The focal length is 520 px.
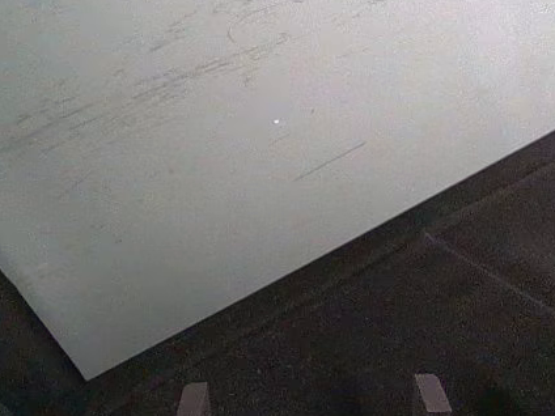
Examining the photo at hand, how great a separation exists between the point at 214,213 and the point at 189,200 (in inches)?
1.60

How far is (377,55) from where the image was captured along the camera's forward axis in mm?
724

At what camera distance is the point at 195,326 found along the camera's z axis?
425 millimetres

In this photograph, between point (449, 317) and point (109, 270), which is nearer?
point (449, 317)

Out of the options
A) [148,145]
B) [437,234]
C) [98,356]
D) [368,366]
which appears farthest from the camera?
[98,356]

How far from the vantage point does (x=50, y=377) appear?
661 millimetres

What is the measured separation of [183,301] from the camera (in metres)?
0.754

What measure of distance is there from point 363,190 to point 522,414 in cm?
53.6

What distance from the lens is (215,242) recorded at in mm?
739

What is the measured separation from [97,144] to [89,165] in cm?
2.9

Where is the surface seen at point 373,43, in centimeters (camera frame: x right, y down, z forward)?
(13.6, -23.2, 71.7)

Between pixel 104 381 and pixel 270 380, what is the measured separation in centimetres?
15.0

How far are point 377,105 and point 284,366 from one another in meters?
0.498

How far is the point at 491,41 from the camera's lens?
0.776 m

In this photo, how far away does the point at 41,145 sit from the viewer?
62.7 centimetres

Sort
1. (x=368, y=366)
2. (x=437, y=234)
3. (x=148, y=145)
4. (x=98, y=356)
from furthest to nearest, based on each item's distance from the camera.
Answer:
(x=98, y=356), (x=148, y=145), (x=437, y=234), (x=368, y=366)

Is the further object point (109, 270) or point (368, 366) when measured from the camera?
point (109, 270)

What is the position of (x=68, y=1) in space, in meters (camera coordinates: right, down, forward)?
(-0.238, -0.235, 0.585)

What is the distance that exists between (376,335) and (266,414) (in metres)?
0.087

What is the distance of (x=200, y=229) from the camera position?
726 millimetres

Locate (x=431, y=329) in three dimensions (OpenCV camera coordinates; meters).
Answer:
(0.099, 0.078, 0.332)

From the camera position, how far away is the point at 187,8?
626 millimetres

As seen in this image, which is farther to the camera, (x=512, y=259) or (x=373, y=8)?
(x=373, y=8)
